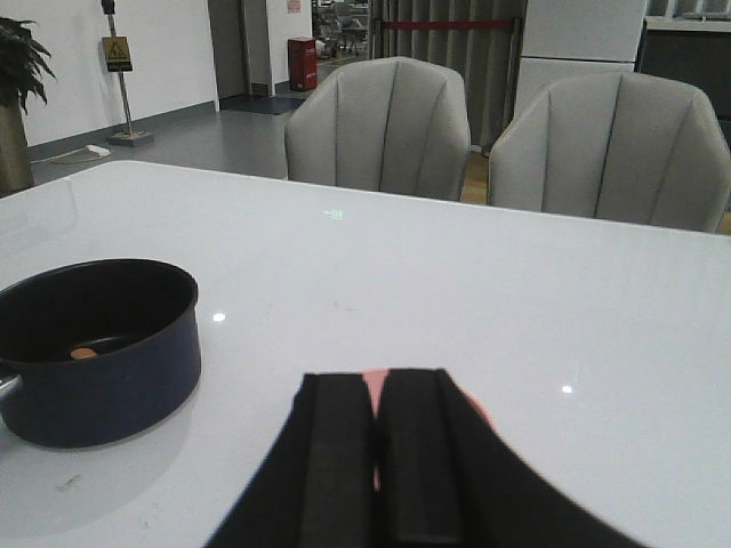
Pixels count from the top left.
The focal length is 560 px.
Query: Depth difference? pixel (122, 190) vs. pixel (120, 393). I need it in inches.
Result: 22.5 in
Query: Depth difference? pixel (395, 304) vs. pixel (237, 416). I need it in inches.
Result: 6.7 in
